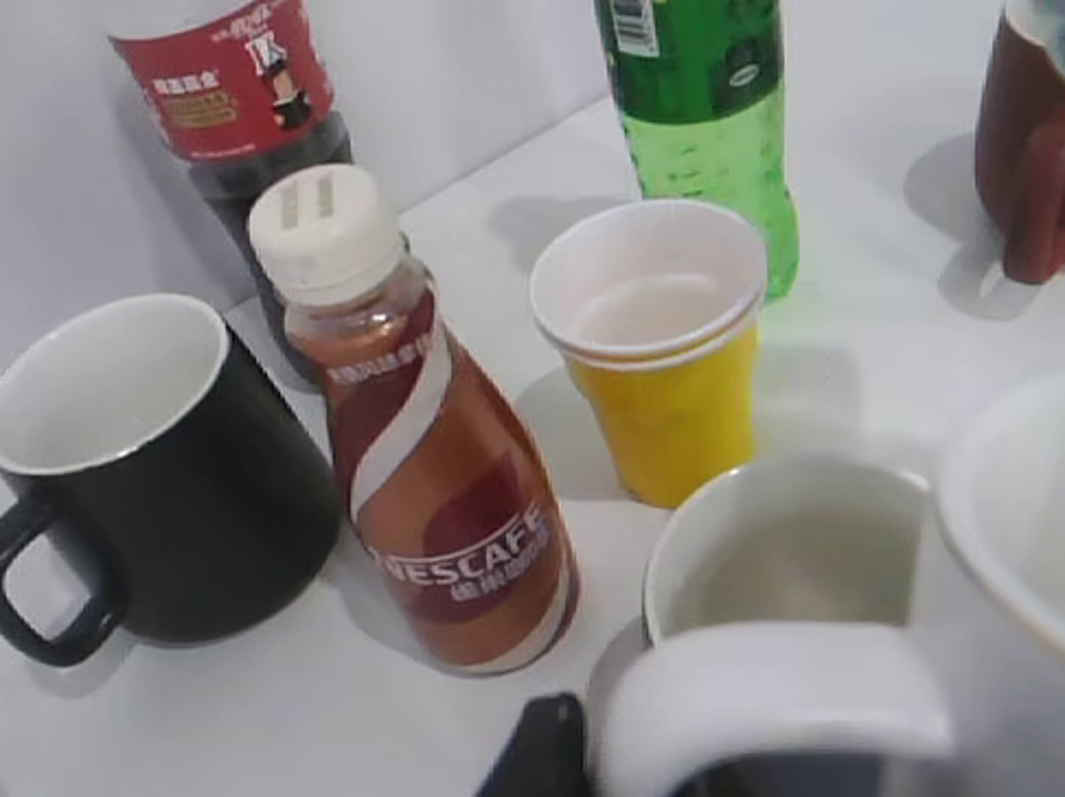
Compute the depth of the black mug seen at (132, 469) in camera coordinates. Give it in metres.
0.316
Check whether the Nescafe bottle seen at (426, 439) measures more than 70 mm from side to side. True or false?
false
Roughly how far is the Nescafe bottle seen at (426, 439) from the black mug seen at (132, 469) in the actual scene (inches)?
4.0
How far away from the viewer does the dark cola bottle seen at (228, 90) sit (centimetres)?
34.3
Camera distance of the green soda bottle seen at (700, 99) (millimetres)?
350
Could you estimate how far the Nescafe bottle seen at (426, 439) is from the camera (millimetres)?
272
